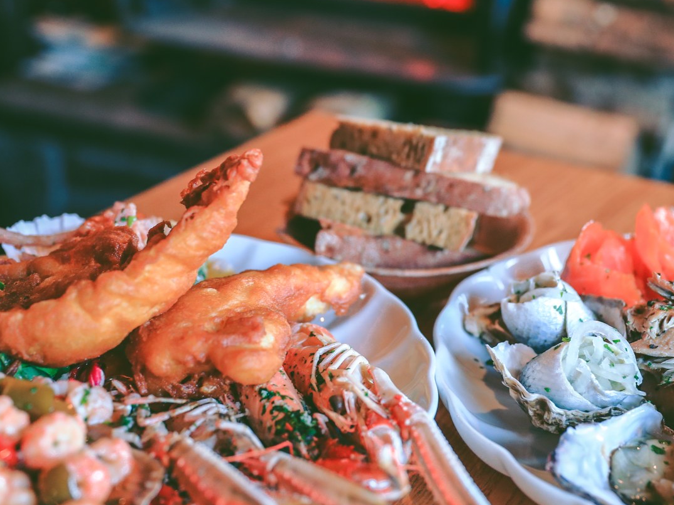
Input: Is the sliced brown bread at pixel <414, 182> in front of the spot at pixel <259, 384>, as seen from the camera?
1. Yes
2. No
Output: 2.
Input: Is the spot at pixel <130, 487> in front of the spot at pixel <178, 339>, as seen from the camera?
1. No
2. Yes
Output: 2.
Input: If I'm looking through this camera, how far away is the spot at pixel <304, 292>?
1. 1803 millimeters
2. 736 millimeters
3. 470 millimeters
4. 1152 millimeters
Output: 3.
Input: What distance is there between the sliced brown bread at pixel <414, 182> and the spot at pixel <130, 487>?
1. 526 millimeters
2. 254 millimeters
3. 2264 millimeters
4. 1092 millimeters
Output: 2.
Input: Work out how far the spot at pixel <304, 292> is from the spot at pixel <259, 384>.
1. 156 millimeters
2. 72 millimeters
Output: 2.
